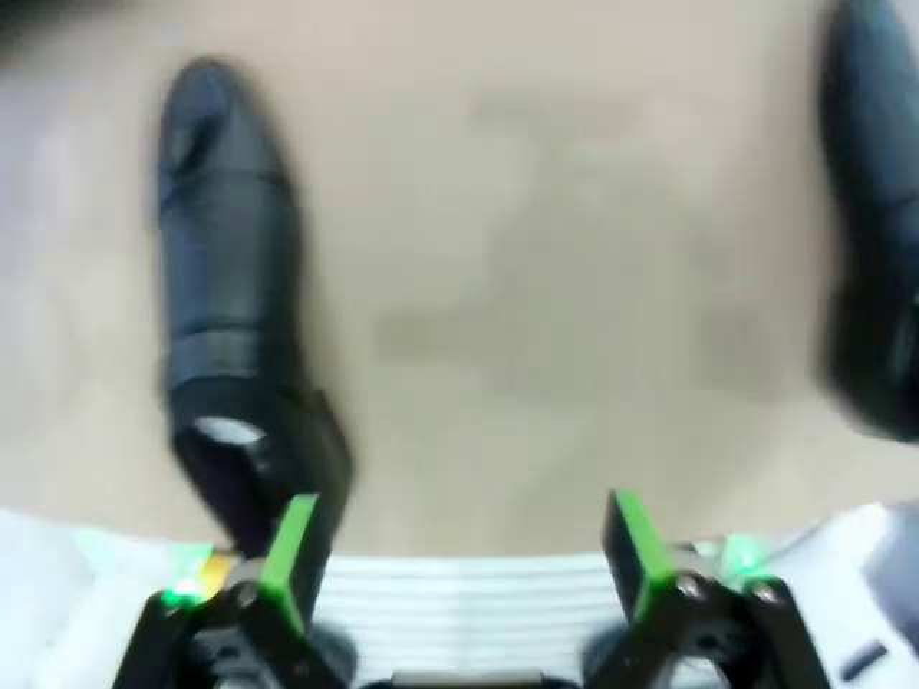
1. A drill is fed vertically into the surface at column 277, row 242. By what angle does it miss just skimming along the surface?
Approx. 23 deg.
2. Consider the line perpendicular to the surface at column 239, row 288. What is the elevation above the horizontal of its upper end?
Approx. 49 deg.
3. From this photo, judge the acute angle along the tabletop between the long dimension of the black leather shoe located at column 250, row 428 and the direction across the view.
Approx. 80 deg.
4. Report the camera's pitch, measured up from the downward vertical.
Approx. 21 deg.
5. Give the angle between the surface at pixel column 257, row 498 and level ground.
Approx. 14 deg.
